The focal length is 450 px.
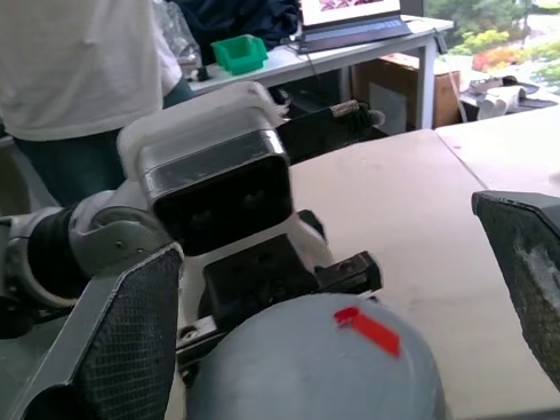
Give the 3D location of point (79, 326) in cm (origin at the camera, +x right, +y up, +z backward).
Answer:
(-3.0, -1.8, -6.8)

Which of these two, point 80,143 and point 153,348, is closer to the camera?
point 153,348

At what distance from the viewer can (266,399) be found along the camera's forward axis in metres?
0.088

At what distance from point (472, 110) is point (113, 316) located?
157.2 cm

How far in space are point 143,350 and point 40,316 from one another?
25.2 cm

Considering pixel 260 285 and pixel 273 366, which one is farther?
pixel 260 285

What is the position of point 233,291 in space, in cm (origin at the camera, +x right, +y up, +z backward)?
(-1.5, -2.6, -14.4)

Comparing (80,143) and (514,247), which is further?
(80,143)

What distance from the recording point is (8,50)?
0.897 meters

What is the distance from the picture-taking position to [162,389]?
8.2 centimetres

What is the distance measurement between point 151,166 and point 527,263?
10.0cm

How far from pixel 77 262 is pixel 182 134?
0.513 ft

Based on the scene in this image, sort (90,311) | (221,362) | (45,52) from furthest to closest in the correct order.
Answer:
(45,52) → (221,362) → (90,311)

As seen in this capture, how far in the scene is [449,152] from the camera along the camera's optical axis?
607mm

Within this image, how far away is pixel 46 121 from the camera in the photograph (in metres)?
0.928

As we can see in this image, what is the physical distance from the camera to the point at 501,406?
0.919 ft

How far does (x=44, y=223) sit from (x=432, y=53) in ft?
4.262

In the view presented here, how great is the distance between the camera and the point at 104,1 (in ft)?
2.948

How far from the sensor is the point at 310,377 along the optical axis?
0.087m

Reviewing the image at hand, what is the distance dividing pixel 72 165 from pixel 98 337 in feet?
3.206

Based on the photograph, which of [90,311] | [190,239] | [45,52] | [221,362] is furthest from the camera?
[45,52]

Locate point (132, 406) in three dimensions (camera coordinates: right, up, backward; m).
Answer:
(-0.023, -0.031, -0.071)

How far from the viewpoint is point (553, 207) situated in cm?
7.6
